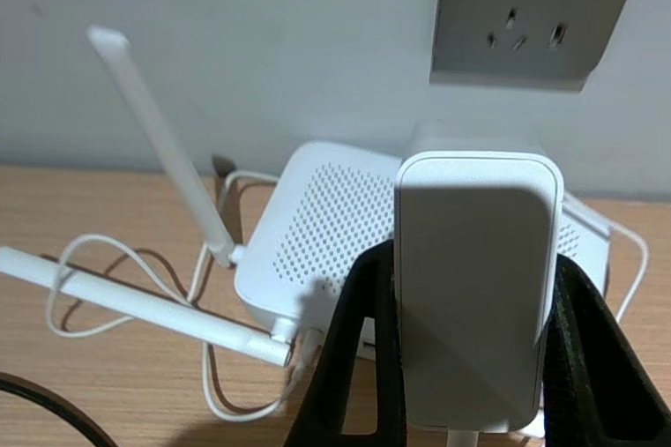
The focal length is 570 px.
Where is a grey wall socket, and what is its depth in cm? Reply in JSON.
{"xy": [530, 26], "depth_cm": 28.7}
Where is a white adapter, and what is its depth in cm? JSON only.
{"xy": [473, 300], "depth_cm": 10.6}
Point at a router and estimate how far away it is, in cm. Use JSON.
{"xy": [319, 228], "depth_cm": 33.4}
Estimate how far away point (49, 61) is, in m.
0.291
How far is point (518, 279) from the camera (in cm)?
10.4
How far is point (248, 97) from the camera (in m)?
0.319
